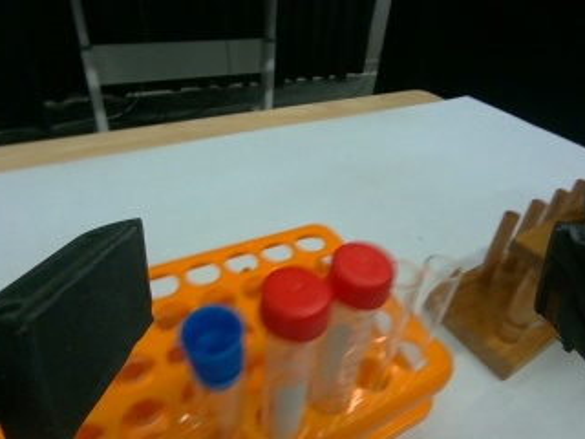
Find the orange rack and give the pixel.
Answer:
(284, 255)

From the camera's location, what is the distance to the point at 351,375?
0.146 meters

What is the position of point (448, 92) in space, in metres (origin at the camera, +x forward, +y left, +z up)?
(1.318, -0.526, 0.428)

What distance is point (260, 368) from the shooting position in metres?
0.177

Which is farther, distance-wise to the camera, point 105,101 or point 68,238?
point 105,101

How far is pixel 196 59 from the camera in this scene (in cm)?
171.6

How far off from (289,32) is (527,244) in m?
2.362

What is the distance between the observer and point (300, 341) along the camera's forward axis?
109mm

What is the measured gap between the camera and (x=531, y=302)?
0.706 feet

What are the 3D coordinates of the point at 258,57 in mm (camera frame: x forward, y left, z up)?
(1841, 156, 749)

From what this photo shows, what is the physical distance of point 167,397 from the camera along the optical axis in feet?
0.522

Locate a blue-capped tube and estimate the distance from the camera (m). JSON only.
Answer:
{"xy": [212, 344], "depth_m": 0.102}

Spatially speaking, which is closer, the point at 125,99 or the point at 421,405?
the point at 421,405

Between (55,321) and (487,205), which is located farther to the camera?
(487,205)

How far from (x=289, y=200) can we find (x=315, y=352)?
0.253 metres

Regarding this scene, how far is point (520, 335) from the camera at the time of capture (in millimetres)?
231

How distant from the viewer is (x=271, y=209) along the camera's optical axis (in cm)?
35.1

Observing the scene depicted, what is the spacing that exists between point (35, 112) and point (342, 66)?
71.72 inches

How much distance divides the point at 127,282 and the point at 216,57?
6.065 ft
